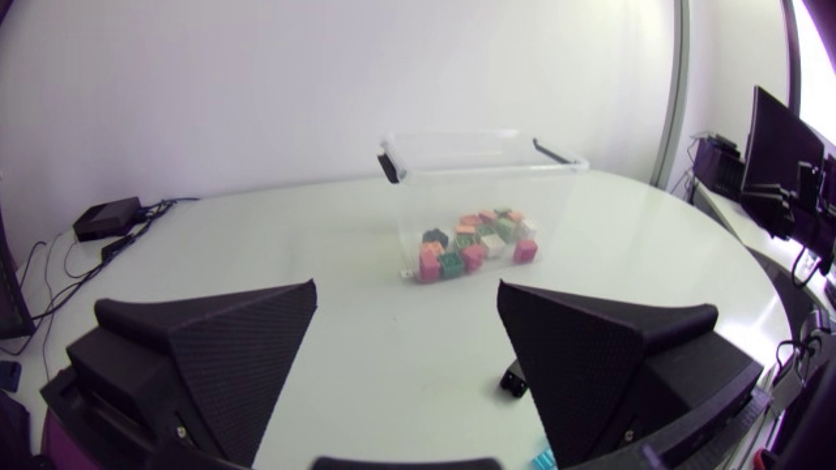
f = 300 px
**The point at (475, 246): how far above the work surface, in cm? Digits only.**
5.8

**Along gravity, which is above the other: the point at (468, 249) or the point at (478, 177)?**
point at (478, 177)

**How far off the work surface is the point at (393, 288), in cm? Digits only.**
0.0

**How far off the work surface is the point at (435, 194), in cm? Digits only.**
15.1

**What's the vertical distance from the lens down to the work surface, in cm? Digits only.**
29.6

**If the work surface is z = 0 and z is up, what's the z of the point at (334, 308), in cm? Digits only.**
0.0

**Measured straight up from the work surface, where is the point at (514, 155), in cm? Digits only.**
13.6

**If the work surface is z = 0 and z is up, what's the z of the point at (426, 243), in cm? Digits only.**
7.7

